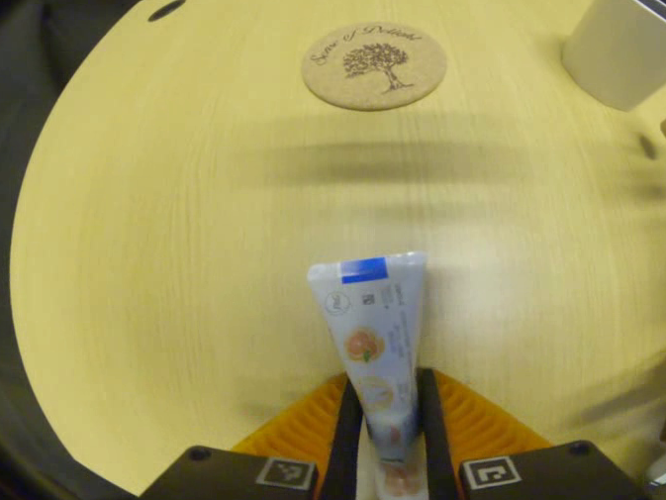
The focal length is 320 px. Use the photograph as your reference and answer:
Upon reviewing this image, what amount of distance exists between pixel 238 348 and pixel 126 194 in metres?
0.164

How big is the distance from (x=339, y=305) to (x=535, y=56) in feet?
0.874

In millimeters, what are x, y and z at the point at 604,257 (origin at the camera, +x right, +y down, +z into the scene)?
(167, 8, 144)

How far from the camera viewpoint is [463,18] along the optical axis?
0.633 ft

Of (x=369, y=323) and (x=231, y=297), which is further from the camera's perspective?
(x=231, y=297)

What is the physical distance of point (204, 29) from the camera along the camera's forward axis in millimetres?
244

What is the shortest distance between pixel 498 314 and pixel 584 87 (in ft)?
0.706

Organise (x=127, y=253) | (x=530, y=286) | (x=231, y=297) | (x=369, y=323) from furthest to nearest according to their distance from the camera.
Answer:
(x=127, y=253)
(x=231, y=297)
(x=530, y=286)
(x=369, y=323)

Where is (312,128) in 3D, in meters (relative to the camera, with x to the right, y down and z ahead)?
(-0.016, -0.090, 0.195)

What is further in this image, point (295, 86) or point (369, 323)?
point (295, 86)

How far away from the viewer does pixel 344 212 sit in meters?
0.181

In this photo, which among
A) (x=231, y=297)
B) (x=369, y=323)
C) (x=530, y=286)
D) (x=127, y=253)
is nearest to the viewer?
(x=369, y=323)

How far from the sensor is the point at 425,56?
18.9 cm

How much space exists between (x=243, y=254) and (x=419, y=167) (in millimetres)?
121

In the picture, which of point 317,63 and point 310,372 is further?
point 317,63

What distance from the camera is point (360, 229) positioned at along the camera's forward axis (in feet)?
0.582

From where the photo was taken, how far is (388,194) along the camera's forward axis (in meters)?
0.178

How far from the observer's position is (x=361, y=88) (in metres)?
0.192

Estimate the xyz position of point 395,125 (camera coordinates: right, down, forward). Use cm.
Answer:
(3.7, -9.0, 18.5)

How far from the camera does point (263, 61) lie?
0.215m

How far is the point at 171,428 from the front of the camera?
0.180 metres

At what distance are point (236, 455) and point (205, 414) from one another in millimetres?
130

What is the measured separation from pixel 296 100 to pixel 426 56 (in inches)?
4.11
